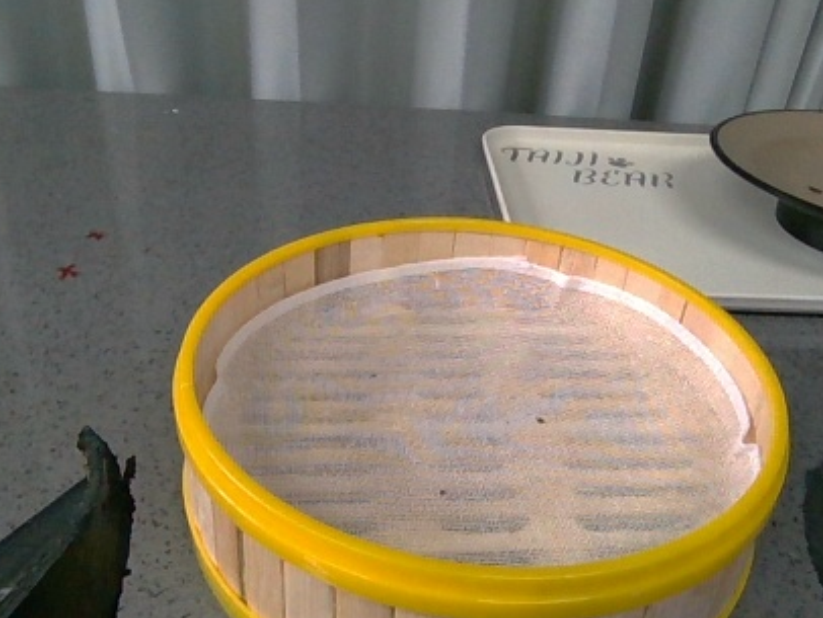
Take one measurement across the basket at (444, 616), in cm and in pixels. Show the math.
Physical size ≈ 18.7 cm
Edge pixels: (172, 393), (751, 551)
Apparent size = sqrt((751 - 172)^2 + (551 - 393)^2) = 600 px
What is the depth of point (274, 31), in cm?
71.1
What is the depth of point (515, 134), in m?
0.69
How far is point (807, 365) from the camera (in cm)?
42.0
